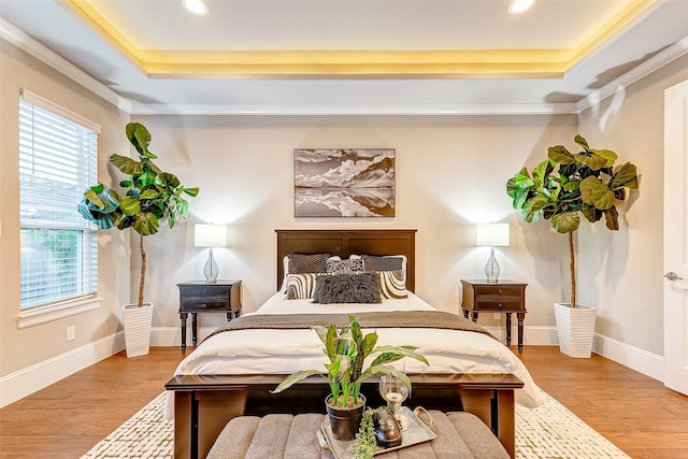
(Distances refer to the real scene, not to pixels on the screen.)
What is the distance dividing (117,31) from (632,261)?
509 cm

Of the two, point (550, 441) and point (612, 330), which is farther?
point (612, 330)

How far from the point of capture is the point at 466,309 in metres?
4.03

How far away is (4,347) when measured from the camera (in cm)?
265

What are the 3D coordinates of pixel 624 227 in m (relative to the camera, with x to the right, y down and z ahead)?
(2.71, -0.02, 3.55)

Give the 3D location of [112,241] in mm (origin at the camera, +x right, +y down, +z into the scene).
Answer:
(-2484, 127, 3932)

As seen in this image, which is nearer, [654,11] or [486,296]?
[654,11]

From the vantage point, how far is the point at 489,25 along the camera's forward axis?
120 inches

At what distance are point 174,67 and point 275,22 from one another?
128 centimetres

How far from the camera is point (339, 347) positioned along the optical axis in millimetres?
1560

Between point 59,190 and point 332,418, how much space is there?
3235 millimetres

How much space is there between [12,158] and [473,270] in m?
4.40

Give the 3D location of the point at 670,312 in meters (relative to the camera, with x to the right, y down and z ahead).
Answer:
(2.60, 0.66, 2.92)

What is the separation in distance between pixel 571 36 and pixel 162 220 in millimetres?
4524

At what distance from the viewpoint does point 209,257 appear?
4195mm

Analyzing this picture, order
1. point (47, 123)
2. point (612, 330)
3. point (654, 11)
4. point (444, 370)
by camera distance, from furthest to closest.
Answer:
point (612, 330), point (47, 123), point (654, 11), point (444, 370)

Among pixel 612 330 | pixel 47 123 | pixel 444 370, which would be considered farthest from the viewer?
pixel 612 330

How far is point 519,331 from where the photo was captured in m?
3.90

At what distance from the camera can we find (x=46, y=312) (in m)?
3.02

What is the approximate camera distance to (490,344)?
208 cm

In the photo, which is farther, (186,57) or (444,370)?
(186,57)

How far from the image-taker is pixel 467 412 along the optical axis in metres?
1.86

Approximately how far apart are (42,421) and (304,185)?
2.99 m
